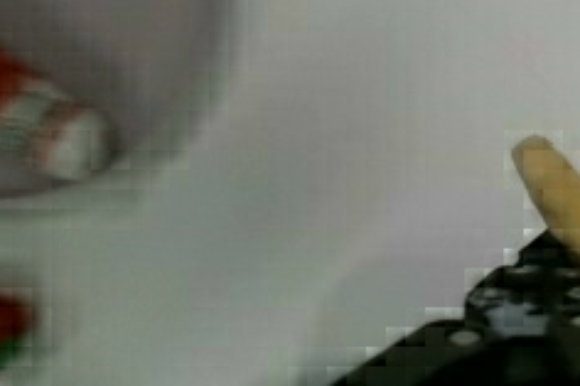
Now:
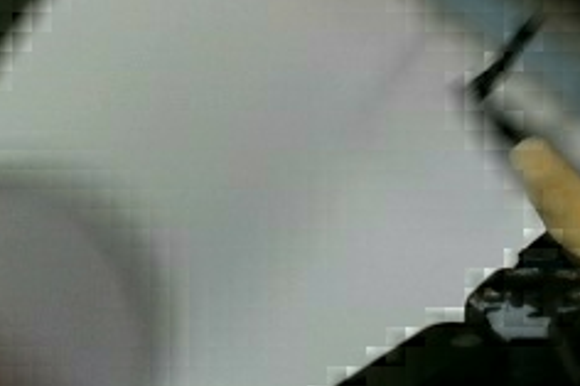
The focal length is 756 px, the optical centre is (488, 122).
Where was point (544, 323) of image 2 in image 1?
on the gripper
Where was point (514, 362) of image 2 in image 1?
on the gripper
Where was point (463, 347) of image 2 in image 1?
on the gripper
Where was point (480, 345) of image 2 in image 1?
on the gripper
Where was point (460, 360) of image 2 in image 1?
on the gripper
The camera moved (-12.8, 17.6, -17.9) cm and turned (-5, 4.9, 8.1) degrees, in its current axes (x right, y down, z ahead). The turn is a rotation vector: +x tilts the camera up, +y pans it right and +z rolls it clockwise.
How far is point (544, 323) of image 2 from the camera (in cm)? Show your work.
In image 1: it moves with the camera, so can't triangulate
Estimated depth ≈ 11.4 cm
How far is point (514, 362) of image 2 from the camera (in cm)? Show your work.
In image 1: it moves with the camera, so can't triangulate
Estimated depth ≈ 11.0 cm
